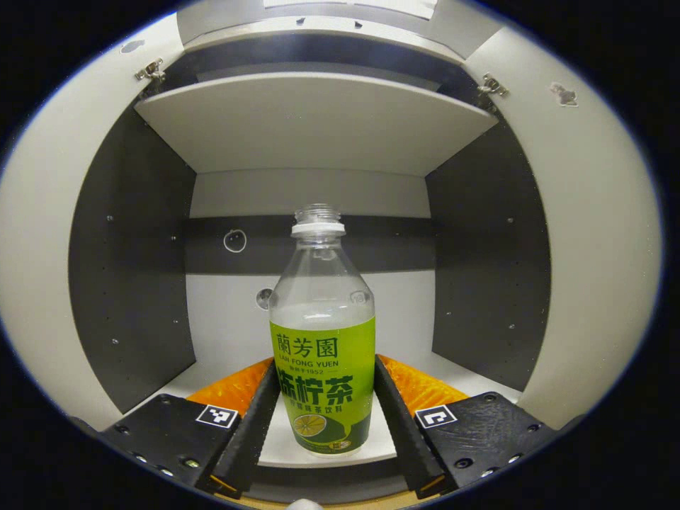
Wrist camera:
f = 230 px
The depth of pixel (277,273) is 36.5cm.
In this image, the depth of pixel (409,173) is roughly 42.7cm.
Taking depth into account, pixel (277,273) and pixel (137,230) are 23.4cm apart.
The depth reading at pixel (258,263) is 36.1cm.
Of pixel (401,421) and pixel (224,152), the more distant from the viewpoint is pixel (224,152).
